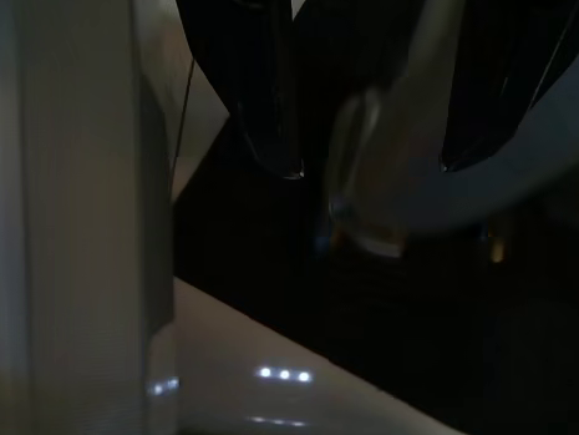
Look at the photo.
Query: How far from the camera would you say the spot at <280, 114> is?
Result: 8.5 cm
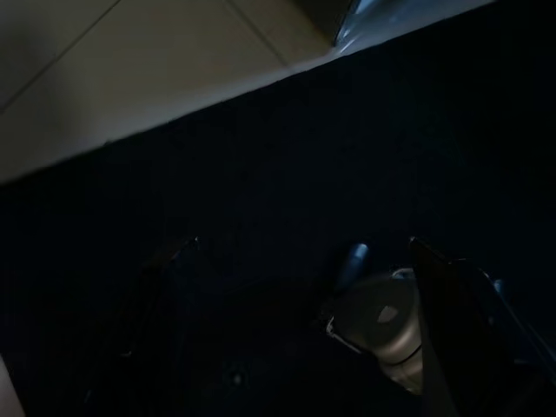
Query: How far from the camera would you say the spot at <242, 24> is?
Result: 67.4 cm
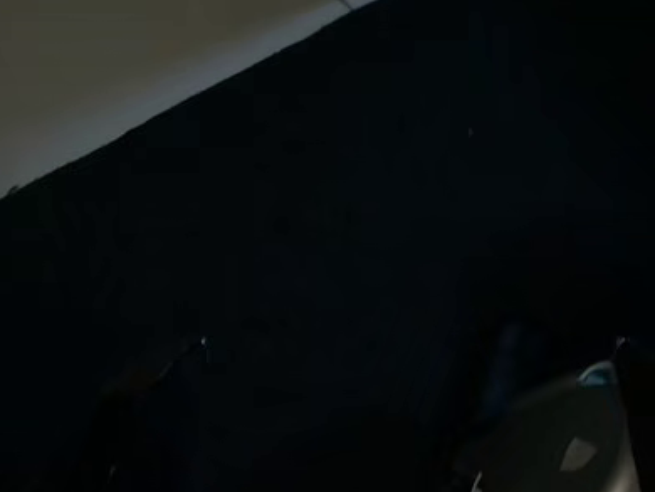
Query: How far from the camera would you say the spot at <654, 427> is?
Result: 9.0 cm
